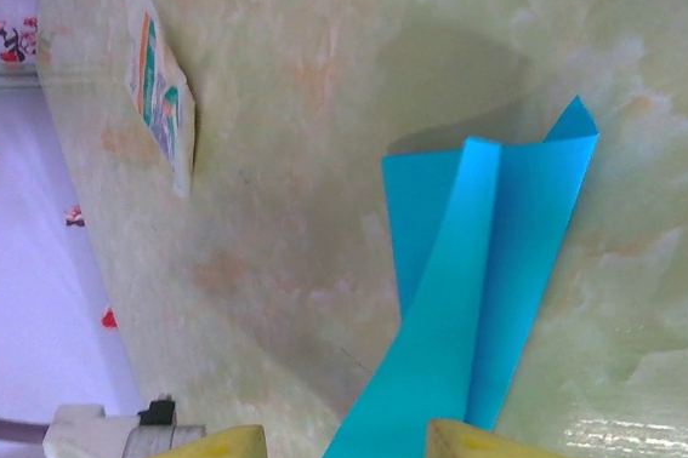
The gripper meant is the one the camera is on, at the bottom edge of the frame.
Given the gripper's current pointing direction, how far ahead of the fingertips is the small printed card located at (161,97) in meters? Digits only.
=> 0.236
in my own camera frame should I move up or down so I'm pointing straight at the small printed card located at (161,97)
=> up
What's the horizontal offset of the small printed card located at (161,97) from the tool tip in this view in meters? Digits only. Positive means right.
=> -0.110
